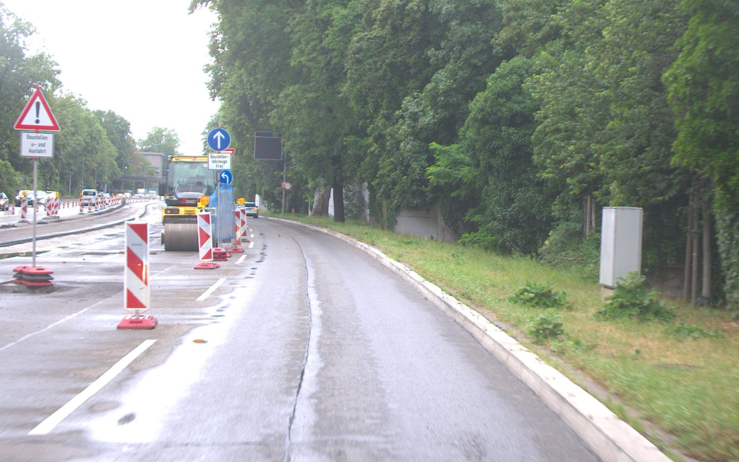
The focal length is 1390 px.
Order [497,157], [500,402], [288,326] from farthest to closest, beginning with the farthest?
1. [497,157]
2. [288,326]
3. [500,402]

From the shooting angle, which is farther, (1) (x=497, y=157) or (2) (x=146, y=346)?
(1) (x=497, y=157)

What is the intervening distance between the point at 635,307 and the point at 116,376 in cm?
715

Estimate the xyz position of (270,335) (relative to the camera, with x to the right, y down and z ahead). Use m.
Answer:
(-1.11, 1.17, 15.64)

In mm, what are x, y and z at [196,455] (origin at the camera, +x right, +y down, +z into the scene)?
(-1031, 1328, 8294)

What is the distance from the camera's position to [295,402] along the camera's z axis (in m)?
10.5

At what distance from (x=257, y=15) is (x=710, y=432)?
7252cm

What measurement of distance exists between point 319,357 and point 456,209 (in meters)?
40.7

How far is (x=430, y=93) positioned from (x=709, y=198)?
26.5 metres

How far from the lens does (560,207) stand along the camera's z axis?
3354cm

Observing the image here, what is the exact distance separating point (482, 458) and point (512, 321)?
7.92 meters

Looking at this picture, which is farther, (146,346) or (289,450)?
(146,346)

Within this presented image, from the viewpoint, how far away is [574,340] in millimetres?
13928

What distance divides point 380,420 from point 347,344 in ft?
16.6

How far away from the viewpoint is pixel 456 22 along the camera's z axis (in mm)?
49376

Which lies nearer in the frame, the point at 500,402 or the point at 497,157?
the point at 500,402

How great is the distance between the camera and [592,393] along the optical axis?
10174 mm

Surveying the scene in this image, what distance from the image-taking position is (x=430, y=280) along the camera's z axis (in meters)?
23.9

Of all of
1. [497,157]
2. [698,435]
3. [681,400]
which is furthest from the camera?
[497,157]

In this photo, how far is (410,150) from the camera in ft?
163

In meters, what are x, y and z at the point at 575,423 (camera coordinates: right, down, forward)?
(1.42, 1.32, 9.60)

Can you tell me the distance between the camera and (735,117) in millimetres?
15728

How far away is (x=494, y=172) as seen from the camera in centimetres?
4263
